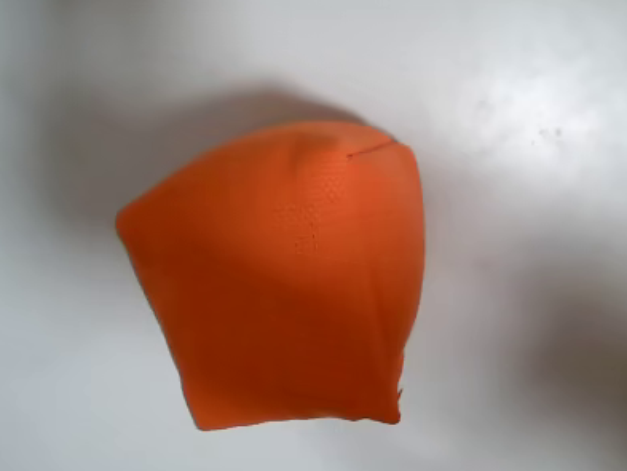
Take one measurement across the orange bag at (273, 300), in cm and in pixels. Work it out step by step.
Physical size ≈ 6.2 cm
Endpoints: (266, 130), (278, 420)
Apparent size = √((278 − 266)² + (420 − 130)²) = 290 px
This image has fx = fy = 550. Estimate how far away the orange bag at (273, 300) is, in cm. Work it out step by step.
Distance = focal length × physical size ÷ apparent size = 550 × 6.2 ÷ 290 = 11.8 cm
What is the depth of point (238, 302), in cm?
11.2
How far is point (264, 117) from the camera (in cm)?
17.5
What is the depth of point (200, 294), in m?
0.114
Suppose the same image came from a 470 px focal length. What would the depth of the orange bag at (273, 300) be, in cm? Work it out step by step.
Distance = focal length × physical size ÷ apparent size = 470 × 6.2 ÷ 290 = 10.0 cm
